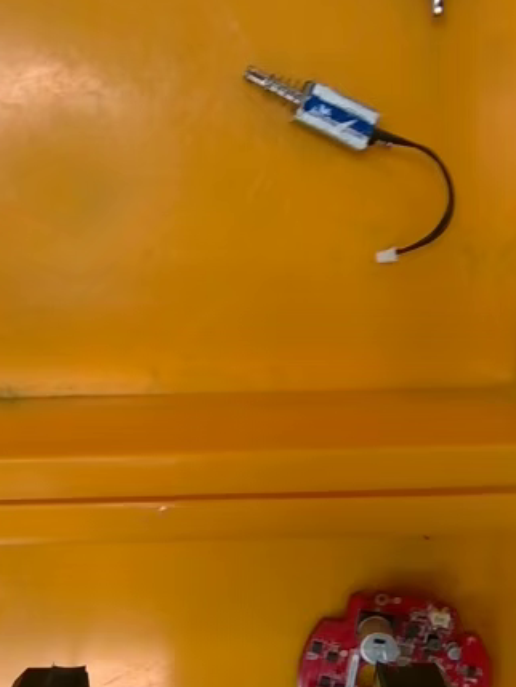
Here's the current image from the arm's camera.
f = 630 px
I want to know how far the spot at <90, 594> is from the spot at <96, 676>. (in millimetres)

44 millimetres

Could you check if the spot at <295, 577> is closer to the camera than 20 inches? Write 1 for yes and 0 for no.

1

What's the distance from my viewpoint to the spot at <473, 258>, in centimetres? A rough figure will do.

27 centimetres

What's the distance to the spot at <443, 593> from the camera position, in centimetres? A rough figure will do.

30 centimetres

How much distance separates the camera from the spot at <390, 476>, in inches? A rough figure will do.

9 inches

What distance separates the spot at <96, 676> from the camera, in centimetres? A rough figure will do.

29 centimetres

